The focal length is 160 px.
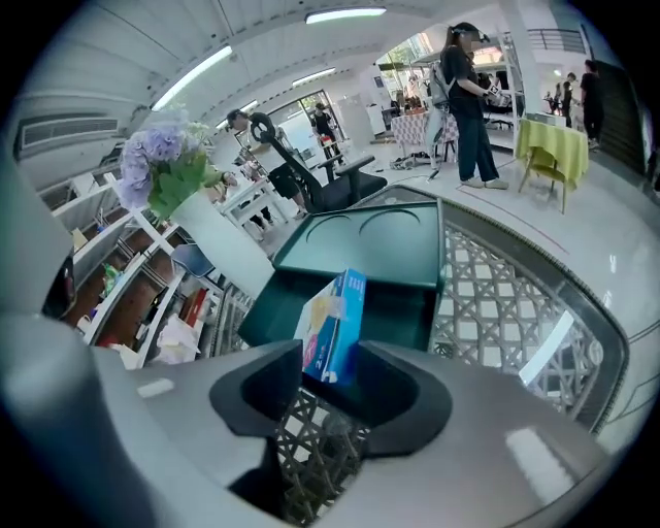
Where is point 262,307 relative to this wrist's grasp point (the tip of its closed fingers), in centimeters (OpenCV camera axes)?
(-11.3, 2.5, 15.4)

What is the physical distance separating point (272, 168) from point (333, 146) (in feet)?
7.857

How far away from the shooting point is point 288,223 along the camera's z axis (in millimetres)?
2396

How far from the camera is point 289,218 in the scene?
2511 mm

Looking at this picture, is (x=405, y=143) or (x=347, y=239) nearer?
(x=347, y=239)

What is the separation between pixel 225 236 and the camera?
24.5 centimetres

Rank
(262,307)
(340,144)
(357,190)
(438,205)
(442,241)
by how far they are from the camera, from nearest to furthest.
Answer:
1. (442,241)
2. (438,205)
3. (262,307)
4. (357,190)
5. (340,144)

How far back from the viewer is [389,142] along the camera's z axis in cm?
378.7

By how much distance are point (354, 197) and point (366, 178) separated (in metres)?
0.305

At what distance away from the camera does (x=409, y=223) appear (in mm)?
203

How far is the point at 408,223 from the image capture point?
20.3 cm

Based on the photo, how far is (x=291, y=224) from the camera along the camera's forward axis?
2.310 m

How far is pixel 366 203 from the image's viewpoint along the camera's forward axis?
41.1 cm

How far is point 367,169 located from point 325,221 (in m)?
3.077

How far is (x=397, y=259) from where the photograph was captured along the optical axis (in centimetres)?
17.7

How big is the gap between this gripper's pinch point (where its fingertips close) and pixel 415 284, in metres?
0.110

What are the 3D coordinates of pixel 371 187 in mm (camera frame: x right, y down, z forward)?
(289, -528, 975)

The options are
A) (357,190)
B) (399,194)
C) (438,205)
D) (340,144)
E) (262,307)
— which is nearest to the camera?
(438,205)

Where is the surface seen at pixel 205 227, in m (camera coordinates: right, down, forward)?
(-0.212, -0.064, 0.222)

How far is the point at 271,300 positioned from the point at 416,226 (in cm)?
26.7

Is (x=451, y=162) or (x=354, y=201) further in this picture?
(x=451, y=162)

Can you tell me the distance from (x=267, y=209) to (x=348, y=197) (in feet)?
6.543

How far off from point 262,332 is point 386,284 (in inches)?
8.94

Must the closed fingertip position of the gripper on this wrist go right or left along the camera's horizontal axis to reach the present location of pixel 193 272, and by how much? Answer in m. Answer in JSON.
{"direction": "left", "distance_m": 1.500}

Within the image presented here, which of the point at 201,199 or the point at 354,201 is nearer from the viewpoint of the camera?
the point at 201,199

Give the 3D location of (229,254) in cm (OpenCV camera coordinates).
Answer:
(-18.1, -1.9, 25.2)
